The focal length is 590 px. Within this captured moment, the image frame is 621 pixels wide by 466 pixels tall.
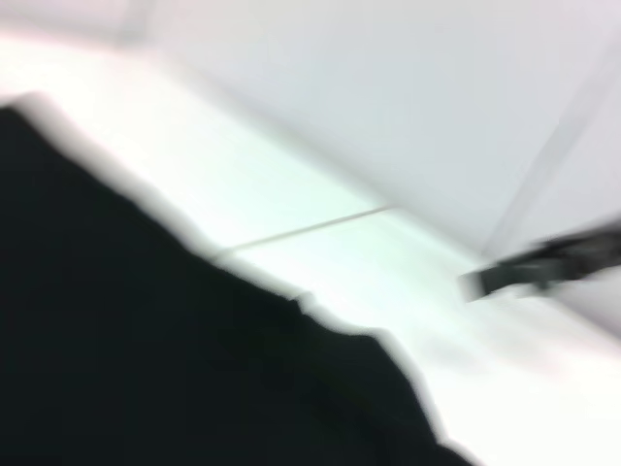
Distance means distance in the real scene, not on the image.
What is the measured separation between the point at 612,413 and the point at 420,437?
0.885 feet

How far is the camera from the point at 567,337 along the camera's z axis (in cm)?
70.1

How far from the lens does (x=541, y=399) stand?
0.548 metres

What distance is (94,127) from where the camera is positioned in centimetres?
71.7

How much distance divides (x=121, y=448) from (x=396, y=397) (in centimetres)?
21.1

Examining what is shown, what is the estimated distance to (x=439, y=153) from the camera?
0.841 metres

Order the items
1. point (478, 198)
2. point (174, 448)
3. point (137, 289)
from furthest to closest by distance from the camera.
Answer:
1. point (478, 198)
2. point (137, 289)
3. point (174, 448)

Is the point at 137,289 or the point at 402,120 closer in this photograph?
the point at 137,289

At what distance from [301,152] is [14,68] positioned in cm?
42.2

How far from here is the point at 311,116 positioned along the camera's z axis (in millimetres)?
932

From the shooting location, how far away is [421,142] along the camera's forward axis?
0.851m

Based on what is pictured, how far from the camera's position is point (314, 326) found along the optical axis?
0.496m

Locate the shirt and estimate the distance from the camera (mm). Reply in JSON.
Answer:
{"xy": [146, 349], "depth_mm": 402}

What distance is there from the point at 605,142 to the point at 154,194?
54.3 centimetres

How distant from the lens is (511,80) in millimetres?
774

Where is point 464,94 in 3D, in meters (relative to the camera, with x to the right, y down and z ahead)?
(0.218, -0.192, 0.808)

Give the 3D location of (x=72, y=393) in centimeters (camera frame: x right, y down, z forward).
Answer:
(-13.5, 9.2, 34.8)

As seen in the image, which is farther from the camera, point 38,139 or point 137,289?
point 38,139
